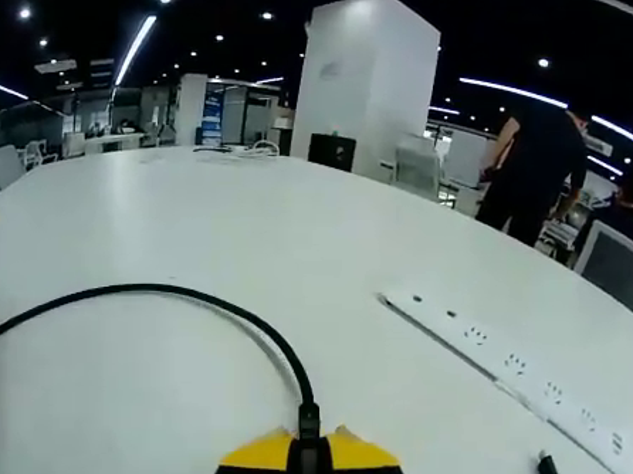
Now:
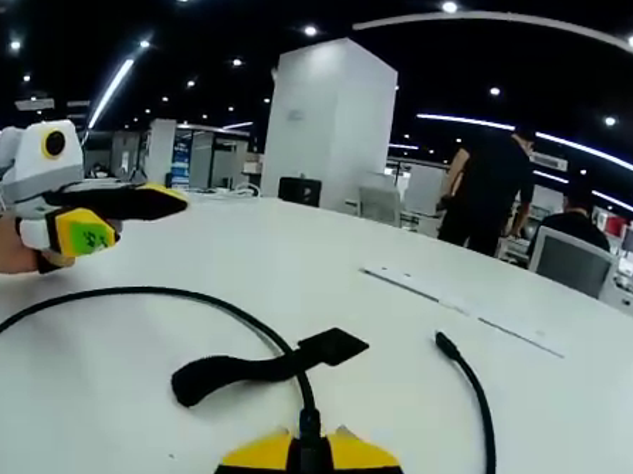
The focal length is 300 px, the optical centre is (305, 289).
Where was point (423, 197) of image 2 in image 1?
[464, 166]
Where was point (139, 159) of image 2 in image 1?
[169, 114]
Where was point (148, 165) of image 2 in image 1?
[178, 120]
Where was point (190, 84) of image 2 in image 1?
[219, 38]
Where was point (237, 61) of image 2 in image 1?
[268, 15]
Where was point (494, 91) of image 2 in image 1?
[543, 63]
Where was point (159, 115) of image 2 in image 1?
[189, 70]
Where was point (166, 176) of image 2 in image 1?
[197, 131]
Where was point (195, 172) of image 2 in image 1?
[227, 126]
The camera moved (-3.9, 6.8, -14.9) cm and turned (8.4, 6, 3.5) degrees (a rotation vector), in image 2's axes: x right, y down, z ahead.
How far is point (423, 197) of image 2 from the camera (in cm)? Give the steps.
Same point in image 1: (464, 166)
Lens distortion: too large to triangulate
Estimated depth: about 212.6 cm
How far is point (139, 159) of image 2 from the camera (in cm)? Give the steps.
Same point in image 1: (169, 114)
Lens distortion: too large to triangulate
Estimated depth: about 524.2 cm
